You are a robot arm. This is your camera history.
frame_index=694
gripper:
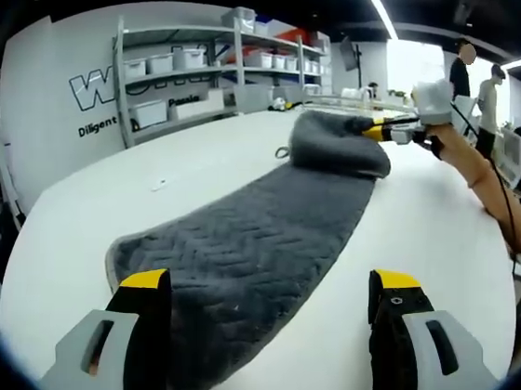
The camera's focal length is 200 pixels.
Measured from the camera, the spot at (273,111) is 125.0 cm away.
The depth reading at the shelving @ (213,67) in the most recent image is 193.7 cm.
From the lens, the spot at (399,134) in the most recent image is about 27.1 cm away.
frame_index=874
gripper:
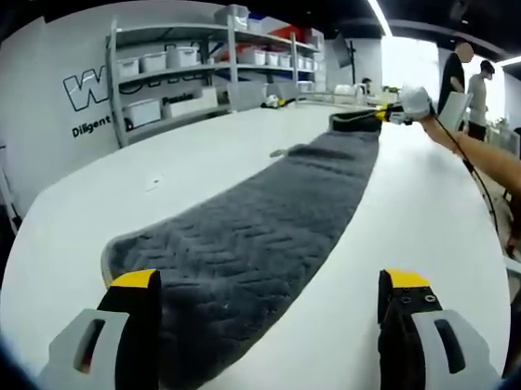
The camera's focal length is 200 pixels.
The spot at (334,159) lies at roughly 35.8 cm from the camera.
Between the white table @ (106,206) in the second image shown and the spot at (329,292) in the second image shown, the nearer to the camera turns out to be the spot at (329,292) in the second image shown.
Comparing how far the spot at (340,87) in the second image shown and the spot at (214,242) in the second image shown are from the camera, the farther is the spot at (340,87) in the second image shown.
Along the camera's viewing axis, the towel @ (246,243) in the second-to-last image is 19.6 cm out.
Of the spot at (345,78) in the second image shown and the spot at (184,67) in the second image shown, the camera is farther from the spot at (345,78) in the second image shown.
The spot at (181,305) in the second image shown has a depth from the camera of 13.0 cm.
